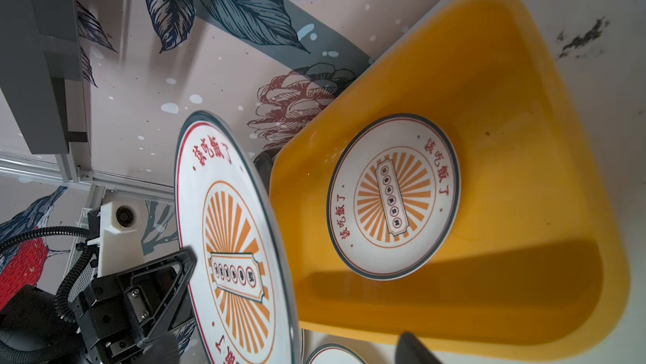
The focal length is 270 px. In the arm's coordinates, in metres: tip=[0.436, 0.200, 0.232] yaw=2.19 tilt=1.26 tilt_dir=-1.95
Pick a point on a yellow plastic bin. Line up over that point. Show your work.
Yellow plastic bin: pixel (521, 288)
Going straight down, the gripper lands at: (297, 345)
Error right in the picture ≈ 0.003 m
Error up in the picture ≈ 0.031 m
Picture right, in the arm's axes = (cos(yaw), sin(yaw)) = (cos(2.19), sin(2.19)) = (-0.580, 0.814)
Picture up, in the arm's axes = (-sin(yaw), cos(yaw)) = (-0.814, -0.580)
Move = error right * picture right + error up * picture up = 0.003 * (-0.580, 0.814) + 0.031 * (-0.814, -0.580) = (-0.027, -0.016) m
Target = tip + move = (0.436, 0.200) + (-0.027, -0.016) = (0.409, 0.184) m
Length of the move = sqrt((-0.027)^2 + (-0.016)^2) = 0.031 m
Already lined up (within 0.02 m)? 0.031 >= 0.02, so no
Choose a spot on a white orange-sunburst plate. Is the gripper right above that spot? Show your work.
White orange-sunburst plate: pixel (239, 287)
Going straight down, the gripper lands at: (297, 345)
Error right in the picture ≈ -0.074 m
Error up in the picture ≈ 0.028 m
Picture right, in the arm's axes = (cos(yaw), sin(yaw)) = (cos(2.19), sin(2.19)) = (-0.580, 0.814)
Picture up, in the arm's axes = (-sin(yaw), cos(yaw)) = (-0.814, -0.580)
Move = error right * picture right + error up * picture up = -0.074 * (-0.580, 0.814) + 0.028 * (-0.814, -0.580) = (0.020, -0.076) m
Target = tip + move = (0.436, 0.200) + (0.020, -0.076) = (0.456, 0.124) m
Length of the move = sqrt(0.020^2 + (-0.076)^2) = 0.079 m
Lined up (within 0.02 m)? 0.079 >= 0.02, so no
